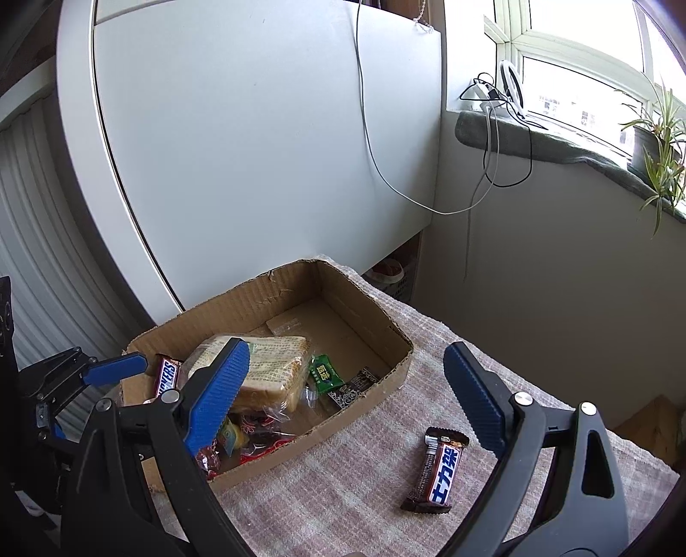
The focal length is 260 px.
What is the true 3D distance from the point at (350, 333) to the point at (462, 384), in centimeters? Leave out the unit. 20.7
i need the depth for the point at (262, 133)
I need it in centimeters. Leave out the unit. 27.0
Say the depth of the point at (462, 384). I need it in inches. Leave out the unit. 3.5
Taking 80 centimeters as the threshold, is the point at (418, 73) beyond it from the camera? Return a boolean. False
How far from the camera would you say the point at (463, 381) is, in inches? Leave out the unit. 3.5
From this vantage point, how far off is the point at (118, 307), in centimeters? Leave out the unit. 31.8
